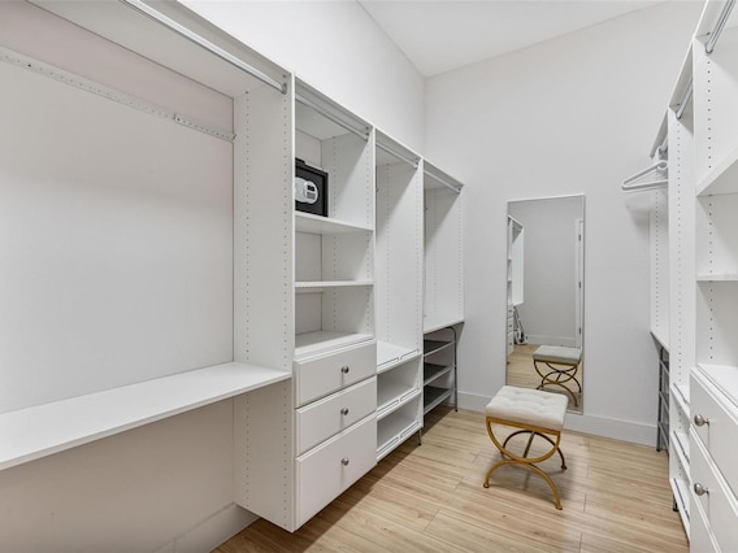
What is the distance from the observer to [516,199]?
3.24 meters

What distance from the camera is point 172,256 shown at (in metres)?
1.53

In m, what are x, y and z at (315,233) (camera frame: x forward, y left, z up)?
(2.25, 0.32, 0.26)

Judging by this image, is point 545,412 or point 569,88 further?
point 569,88

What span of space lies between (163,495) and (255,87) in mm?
1734

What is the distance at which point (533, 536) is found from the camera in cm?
178

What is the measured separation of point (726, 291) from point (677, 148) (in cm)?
90

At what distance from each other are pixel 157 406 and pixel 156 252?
2.05ft

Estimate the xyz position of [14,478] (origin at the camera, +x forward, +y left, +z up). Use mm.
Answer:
(1089, 1044, -595)

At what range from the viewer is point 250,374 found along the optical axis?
60.3 inches

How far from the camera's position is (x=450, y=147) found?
356 cm

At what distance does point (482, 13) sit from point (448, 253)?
1.84 meters

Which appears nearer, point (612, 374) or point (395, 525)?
point (395, 525)

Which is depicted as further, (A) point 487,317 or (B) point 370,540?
(A) point 487,317

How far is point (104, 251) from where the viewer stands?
1312 millimetres

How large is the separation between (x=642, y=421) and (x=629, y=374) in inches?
12.9

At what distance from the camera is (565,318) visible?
307cm

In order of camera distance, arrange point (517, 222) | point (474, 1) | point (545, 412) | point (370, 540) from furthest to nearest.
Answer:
point (517, 222), point (474, 1), point (545, 412), point (370, 540)

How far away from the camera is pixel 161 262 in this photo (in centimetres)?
149

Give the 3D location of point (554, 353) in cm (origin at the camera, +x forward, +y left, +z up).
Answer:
(307, -145, -61)

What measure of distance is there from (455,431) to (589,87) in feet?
9.25

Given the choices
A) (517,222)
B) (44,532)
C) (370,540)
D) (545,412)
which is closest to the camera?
(44,532)

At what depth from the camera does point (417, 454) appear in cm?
256
